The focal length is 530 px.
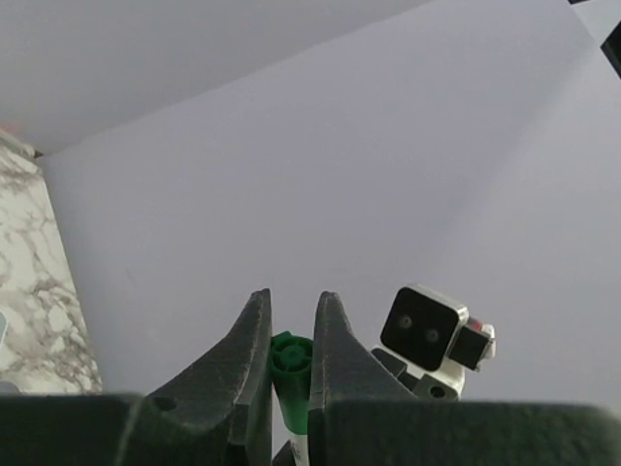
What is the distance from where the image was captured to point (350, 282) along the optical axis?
81.9 centimetres

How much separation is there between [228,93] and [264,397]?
2.947 feet

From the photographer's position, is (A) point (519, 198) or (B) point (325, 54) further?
(B) point (325, 54)

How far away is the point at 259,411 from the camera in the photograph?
0.254ft

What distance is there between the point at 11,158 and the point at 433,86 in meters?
0.671

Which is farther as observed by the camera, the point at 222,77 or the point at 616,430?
the point at 222,77

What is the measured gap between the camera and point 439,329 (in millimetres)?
308

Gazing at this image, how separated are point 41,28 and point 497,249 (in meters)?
0.699

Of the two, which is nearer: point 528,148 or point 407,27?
point 528,148

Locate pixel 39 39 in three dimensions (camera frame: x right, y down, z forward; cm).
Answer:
(-35.1, -25.0, 68.8)

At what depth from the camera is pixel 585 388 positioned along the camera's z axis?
0.728 metres

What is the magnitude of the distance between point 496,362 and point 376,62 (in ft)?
1.724

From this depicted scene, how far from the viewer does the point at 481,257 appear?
2.614 ft

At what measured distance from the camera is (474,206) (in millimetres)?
818

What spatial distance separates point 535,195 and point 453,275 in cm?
17.9

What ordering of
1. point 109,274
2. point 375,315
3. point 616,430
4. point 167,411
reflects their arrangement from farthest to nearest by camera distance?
point 109,274, point 375,315, point 167,411, point 616,430

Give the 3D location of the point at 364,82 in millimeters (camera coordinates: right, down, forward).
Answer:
(92, -255, 896)

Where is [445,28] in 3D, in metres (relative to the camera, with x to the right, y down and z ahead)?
(0.231, -0.350, 0.899)

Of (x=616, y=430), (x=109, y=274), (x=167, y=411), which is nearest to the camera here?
(x=616, y=430)

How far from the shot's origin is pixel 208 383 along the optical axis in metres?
0.084

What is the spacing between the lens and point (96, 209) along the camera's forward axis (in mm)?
905

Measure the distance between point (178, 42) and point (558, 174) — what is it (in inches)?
24.10

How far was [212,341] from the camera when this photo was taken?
826 millimetres
